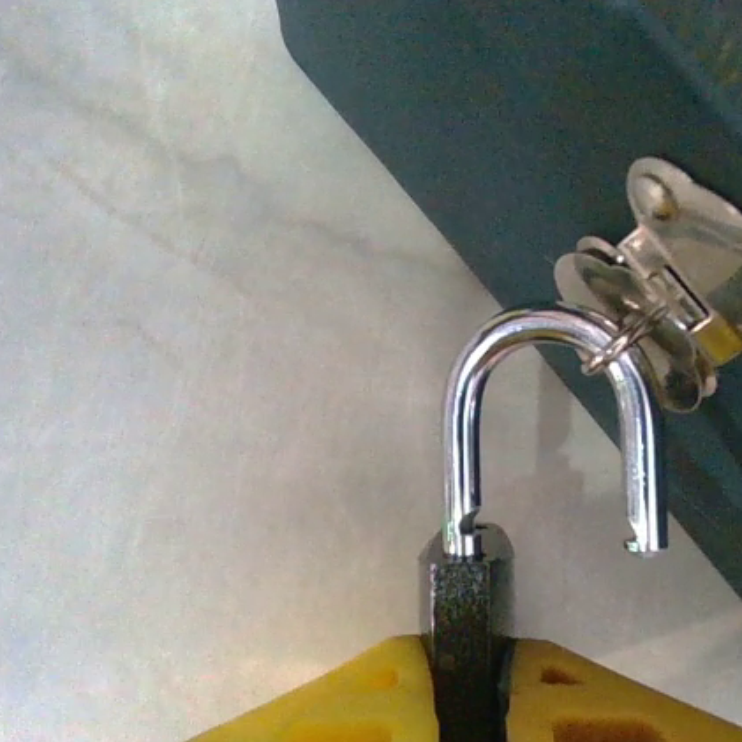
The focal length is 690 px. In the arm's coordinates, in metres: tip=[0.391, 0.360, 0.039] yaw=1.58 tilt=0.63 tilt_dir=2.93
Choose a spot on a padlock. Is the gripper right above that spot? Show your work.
Padlock: at (469, 589)
Spot straight below the gripper: (471, 684)
Error right in the image ≈ -0.002 m
Error up in the image ≈ 0.013 m
Image right, in the arm's axes = (cos(yaw), sin(yaw)) = (cos(1.58), sin(1.58)) = (-0.009, 1.000)
Image up, in the arm's axes = (-sin(yaw), cos(yaw)) = (-1.000, -0.009)
Move = error right · image right + error up · image up = -0.002 · (-0.009, 1.000) + 0.013 · (-1.000, -0.009) = (-0.013, -0.002) m
Target = tip + move = (0.391, 0.360) + (-0.013, -0.002) = (0.378, 0.358) m
Distance to move = √((-0.013)² + (-0.002)²) = 0.013 m
Lined up (within 0.02 m)? 0.013 < 0.02, so yes
